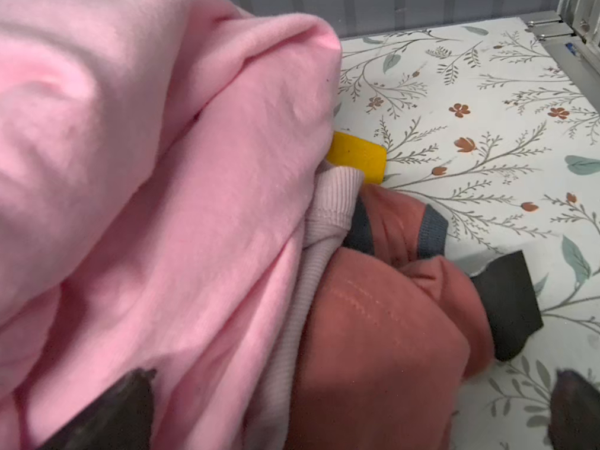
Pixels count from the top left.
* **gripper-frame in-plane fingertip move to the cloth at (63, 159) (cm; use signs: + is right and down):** (-6.1, -5.1)
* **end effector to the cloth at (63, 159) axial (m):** 0.015
